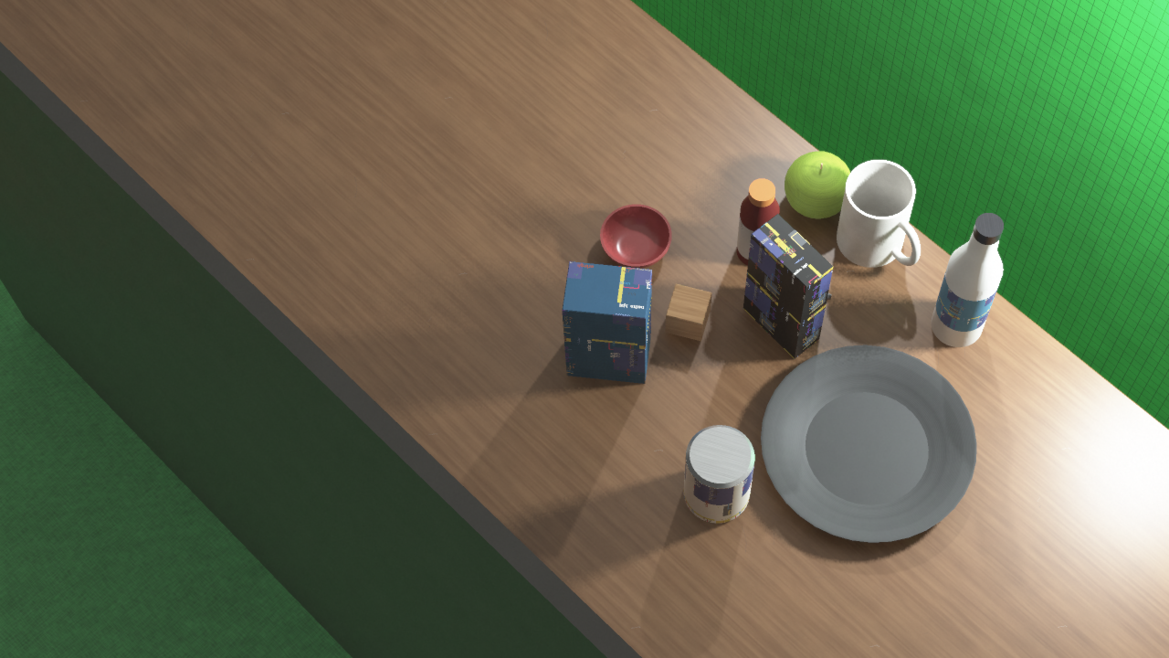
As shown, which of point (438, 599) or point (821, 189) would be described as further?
point (821, 189)

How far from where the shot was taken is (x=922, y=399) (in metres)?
2.17

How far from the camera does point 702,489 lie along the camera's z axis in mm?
2043

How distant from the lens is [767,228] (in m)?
2.09

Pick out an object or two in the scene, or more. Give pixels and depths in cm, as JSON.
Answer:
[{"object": "bowl", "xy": [636, 236], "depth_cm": 228.7}, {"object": "mug", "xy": [878, 198], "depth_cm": 226.9}]

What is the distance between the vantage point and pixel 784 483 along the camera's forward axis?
212.2cm

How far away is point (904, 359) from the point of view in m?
2.19

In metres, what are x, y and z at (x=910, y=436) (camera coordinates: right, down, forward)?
(0.369, 0.122, 2.160)

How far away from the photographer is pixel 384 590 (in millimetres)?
2198

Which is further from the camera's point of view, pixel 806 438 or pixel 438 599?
pixel 806 438

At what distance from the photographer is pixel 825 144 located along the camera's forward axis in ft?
9.85

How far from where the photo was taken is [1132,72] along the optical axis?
230.1 cm

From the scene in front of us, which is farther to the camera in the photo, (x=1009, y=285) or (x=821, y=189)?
(x=1009, y=285)

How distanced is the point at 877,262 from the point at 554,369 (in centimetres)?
40.3

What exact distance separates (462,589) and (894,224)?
69.8cm

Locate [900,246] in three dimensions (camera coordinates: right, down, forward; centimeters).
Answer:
(37.3, -9.8, 225.0)

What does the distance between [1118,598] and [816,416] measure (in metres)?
0.38

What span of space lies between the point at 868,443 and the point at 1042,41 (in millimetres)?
602
